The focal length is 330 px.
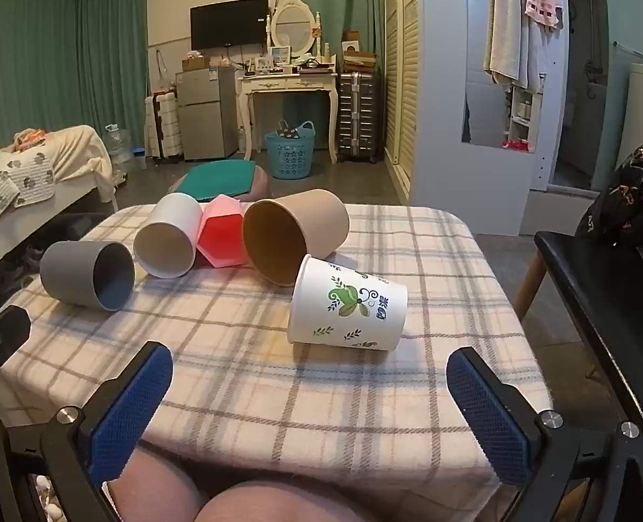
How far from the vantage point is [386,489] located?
183mm

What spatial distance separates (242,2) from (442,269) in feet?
9.832

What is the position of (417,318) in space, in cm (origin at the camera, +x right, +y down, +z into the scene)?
(8.7, 5.3, 29.0)

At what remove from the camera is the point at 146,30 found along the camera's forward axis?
93.05 inches

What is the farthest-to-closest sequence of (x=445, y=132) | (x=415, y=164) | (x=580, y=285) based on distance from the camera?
(x=415, y=164)
(x=445, y=132)
(x=580, y=285)

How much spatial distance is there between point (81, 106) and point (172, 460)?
4056 millimetres

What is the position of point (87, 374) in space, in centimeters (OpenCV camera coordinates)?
(-20.2, 10.1, 22.1)

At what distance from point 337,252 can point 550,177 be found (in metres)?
1.534

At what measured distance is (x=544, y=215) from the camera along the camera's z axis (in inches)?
56.64

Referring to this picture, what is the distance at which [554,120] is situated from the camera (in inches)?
46.17

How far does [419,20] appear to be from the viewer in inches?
41.04

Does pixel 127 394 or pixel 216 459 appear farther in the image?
pixel 216 459

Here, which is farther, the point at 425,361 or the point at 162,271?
the point at 162,271

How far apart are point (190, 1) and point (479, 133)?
2811 millimetres

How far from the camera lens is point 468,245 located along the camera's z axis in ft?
1.312

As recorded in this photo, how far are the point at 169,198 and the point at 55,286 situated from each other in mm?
179

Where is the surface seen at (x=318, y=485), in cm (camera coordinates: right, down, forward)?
(-0.1, 15.2, 18.6)

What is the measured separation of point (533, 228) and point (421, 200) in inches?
26.26

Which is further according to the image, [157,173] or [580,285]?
[157,173]

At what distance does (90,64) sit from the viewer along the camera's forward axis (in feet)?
8.231

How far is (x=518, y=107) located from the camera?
1.176m

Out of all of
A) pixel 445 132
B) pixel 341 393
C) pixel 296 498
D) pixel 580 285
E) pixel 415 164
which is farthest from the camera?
pixel 415 164

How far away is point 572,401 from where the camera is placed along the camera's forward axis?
706 mm
